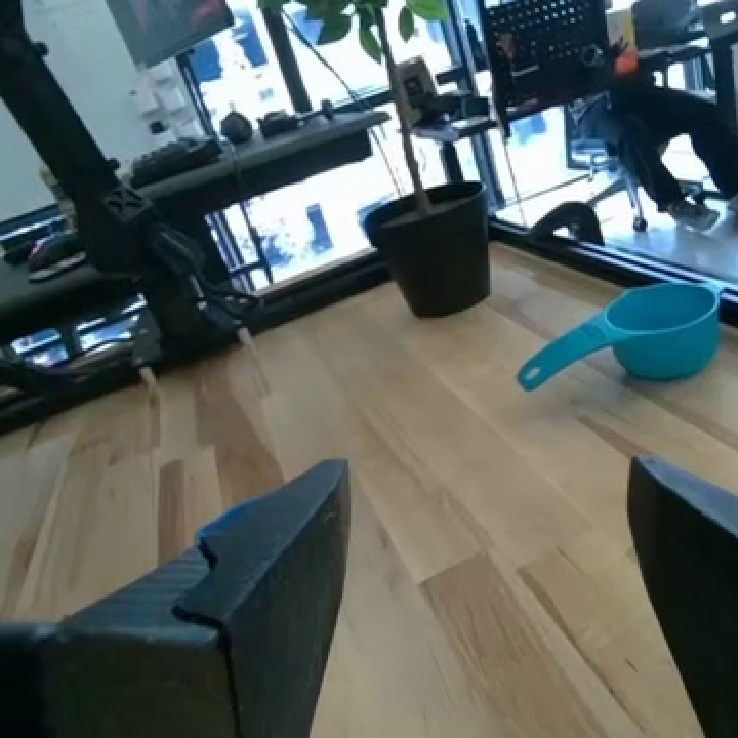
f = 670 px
> If a hand at the photo's centre retreats from the teal handle, does it go right or left?
left
> Suppose someone nudged the teal handle farther from the gripper. In the camera's view, would it shift right or left?
right
